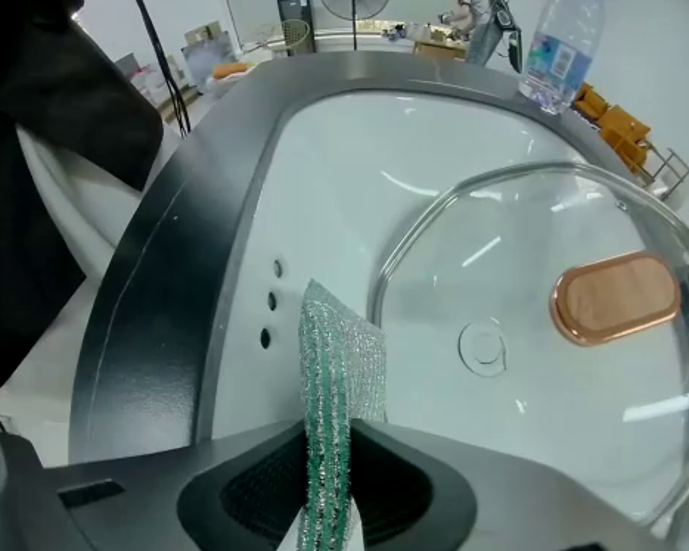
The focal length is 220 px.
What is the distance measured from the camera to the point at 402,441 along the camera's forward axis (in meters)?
0.067

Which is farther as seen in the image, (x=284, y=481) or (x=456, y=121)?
(x=456, y=121)

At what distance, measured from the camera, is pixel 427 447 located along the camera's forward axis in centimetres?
6.2

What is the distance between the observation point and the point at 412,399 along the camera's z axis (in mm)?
176

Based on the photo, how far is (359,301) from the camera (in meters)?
0.196

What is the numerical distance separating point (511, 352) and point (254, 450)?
25.3 cm

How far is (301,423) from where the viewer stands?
85 millimetres

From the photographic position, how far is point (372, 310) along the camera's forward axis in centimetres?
19.9

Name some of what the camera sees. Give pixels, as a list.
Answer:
- glass pot lid (562, 370)

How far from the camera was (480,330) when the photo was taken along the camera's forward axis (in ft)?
0.681

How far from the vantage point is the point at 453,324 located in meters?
0.210

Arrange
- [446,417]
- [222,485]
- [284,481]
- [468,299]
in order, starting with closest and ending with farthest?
[222,485], [284,481], [446,417], [468,299]

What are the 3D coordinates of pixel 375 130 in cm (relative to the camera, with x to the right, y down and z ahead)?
(3.1, -14.7, 20.8)

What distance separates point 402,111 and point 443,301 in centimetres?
19.8

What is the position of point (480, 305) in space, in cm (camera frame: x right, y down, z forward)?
(14.4, 2.8, 21.4)

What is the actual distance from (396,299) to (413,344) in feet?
0.149

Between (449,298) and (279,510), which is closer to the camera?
(279,510)

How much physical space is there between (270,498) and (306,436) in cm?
3.0
